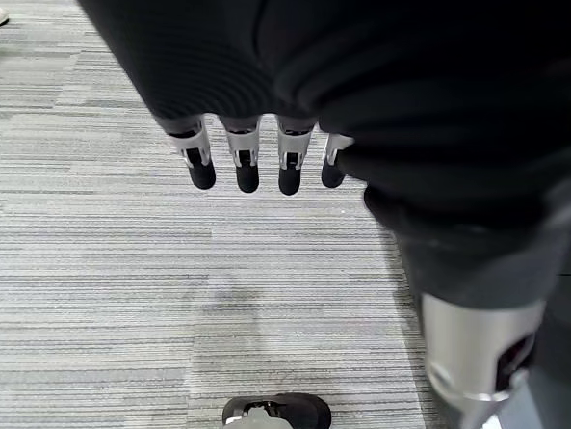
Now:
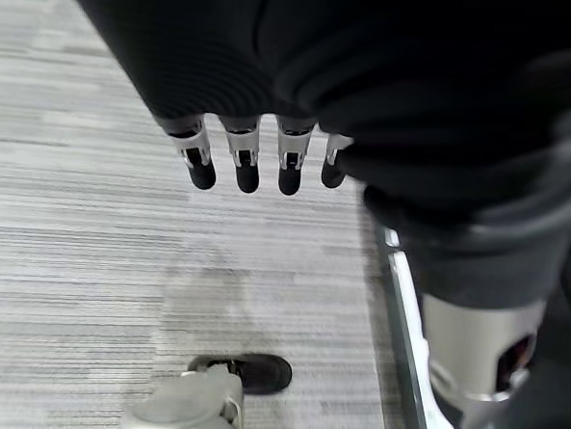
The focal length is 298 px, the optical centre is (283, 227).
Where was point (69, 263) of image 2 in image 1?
[101, 308]
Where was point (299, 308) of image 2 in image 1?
[331, 341]
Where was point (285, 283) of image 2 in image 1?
[314, 316]
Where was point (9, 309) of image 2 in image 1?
[45, 359]
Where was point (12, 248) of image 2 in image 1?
[47, 296]
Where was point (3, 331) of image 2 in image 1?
[39, 381]
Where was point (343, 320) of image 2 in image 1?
[377, 351]
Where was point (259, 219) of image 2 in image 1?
[283, 251]
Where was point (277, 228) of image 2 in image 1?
[302, 259]
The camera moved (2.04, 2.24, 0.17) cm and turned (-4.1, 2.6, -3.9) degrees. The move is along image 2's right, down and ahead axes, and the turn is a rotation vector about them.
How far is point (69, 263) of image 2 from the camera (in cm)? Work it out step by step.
Same point in image 1: (101, 308)
Lens distortion: small
With the camera's turn undone = (101, 308) rotated by (4.1, -2.6, 3.9) degrees = (80, 274)
Disparity in x = 80 - 69 = 11 px
Pixels from centre = 80 - 283 = -203 px
Depth = (focal length * move right - pixels from centre * move ahead) / disparity = (298 * 2.04 - (-203) * 0.17) / 11 = (607.92 - (-34.51)) / 11 = 642.43 / 11 = 58.4 cm
